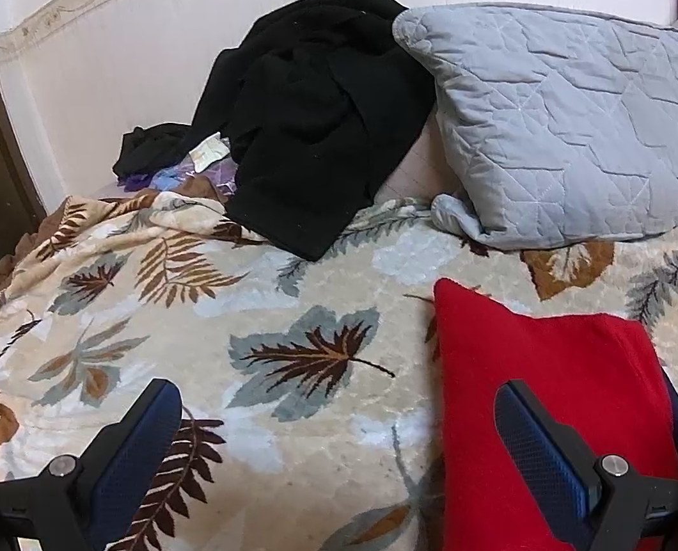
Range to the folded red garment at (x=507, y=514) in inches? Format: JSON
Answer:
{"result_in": 6.9}
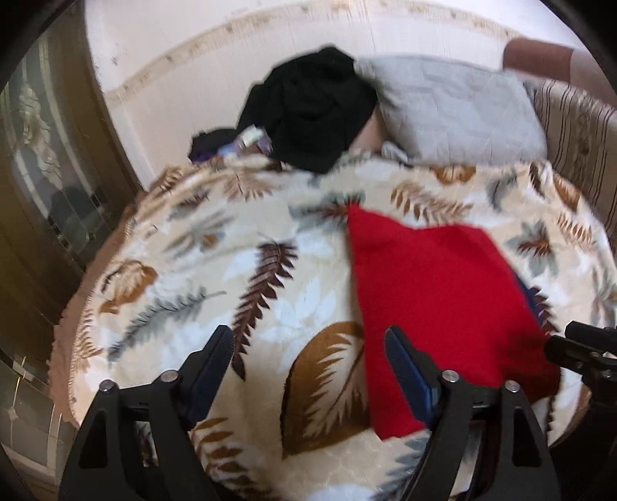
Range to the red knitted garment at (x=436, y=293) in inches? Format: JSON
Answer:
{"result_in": 7.5}
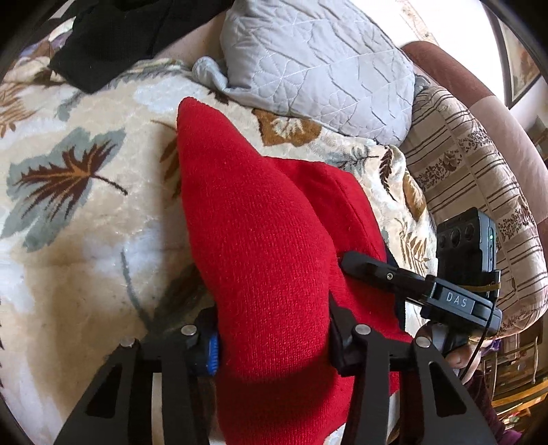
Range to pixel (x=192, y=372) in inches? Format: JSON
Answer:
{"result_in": 2.4}
